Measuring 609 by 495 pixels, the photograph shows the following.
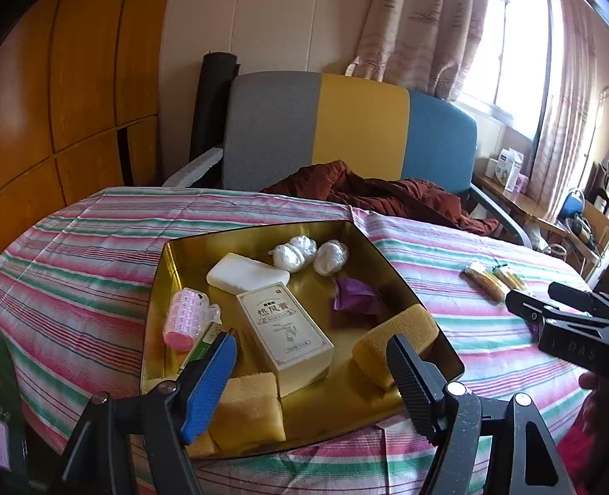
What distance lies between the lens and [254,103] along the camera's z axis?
0.921m

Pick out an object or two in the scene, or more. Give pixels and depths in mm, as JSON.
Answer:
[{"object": "pink roller", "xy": [186, 317], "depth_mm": 233}, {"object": "chair", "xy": [353, 132], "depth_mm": 939}, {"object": "white bar", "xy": [246, 273], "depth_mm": 320}, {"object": "cream box", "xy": [283, 330], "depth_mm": 206}, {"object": "purple wrapper", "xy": [355, 299], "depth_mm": 284}, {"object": "brown cloth", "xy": [374, 190], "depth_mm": 666}]

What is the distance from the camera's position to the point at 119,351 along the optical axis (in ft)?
0.711

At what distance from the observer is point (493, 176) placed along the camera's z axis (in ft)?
3.805

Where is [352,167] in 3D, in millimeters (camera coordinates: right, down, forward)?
(192, -328, 993)

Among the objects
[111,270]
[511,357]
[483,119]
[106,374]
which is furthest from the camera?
[483,119]

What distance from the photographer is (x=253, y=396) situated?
14.0cm

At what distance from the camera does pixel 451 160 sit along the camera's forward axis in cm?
95.2

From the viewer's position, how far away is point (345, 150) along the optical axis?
0.967 meters

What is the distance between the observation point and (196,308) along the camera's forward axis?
0.248 m

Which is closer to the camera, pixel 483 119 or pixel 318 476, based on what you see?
pixel 318 476

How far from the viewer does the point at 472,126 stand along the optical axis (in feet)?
2.970

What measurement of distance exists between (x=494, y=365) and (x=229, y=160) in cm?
109.4

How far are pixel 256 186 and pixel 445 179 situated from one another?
0.834 m

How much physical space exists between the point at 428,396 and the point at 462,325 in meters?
0.295

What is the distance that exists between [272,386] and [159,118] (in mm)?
1522

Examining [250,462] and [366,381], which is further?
[366,381]

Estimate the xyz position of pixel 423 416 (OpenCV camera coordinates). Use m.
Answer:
(0.040, 0.056, 0.064)
